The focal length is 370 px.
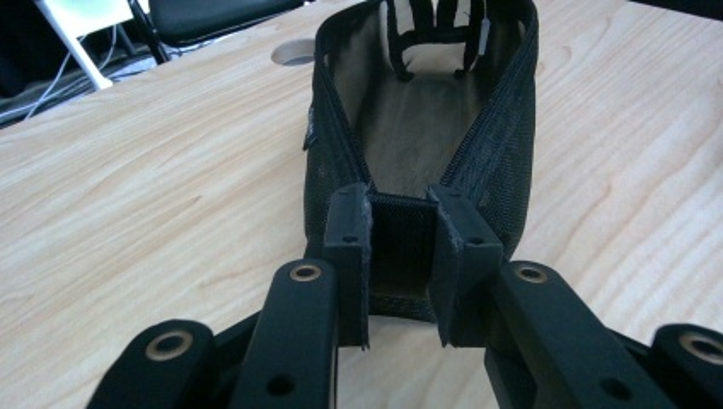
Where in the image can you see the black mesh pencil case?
[422,128]

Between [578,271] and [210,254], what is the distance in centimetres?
17.4

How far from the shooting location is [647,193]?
18.6 centimetres

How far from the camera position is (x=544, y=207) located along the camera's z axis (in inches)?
7.33

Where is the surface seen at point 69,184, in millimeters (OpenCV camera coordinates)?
(-189, -13, 237)

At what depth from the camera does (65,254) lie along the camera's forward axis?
0.650ft

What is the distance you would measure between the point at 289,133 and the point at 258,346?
0.679 ft

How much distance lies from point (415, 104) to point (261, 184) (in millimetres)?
114

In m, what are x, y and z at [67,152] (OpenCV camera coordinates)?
(-0.209, -0.037, 0.261)

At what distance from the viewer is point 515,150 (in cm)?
13.4

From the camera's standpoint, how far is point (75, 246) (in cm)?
20.1

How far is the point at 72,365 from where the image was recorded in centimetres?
15.6

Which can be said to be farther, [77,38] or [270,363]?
[77,38]

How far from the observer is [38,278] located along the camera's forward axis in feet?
0.62

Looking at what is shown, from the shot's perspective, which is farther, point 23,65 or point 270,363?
point 23,65

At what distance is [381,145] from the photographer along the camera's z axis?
22.5 centimetres

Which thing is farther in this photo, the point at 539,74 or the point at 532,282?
the point at 539,74
